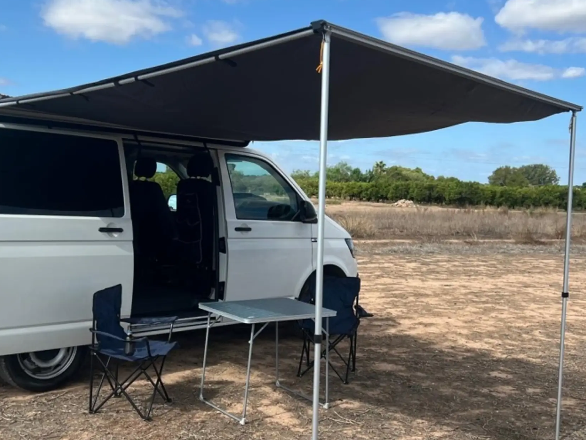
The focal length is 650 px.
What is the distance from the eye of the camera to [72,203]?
15.3 feet

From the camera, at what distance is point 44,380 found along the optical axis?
4.59 meters

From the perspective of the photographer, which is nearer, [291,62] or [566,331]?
[291,62]

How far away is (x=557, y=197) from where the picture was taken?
3938cm

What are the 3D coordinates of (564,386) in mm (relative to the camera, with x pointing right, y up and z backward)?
(2299, -1423, -5729)

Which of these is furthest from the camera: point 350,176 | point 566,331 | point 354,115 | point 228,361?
point 350,176

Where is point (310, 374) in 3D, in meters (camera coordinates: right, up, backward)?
(0.15, -1.36, -5.71)

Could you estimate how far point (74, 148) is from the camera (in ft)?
15.8

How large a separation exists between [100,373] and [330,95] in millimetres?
2927

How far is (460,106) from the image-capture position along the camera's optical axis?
14.4 ft

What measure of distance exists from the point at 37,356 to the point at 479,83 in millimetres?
3503

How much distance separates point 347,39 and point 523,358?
4.77 m

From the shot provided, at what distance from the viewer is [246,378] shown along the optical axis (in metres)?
4.99

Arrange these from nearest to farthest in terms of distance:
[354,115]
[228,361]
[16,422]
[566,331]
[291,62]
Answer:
[291,62] → [16,422] → [354,115] → [228,361] → [566,331]

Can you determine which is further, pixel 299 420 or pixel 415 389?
pixel 415 389

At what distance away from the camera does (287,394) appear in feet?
16.4

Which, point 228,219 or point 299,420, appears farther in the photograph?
point 228,219

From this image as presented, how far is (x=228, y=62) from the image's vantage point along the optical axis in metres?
3.23

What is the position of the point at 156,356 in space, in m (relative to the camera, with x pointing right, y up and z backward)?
(-0.92, -0.91, -4.27)

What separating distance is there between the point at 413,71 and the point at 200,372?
3.14 m

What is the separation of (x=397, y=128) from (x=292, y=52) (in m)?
2.58

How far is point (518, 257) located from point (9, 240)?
618 inches

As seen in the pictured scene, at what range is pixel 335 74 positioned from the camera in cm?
362
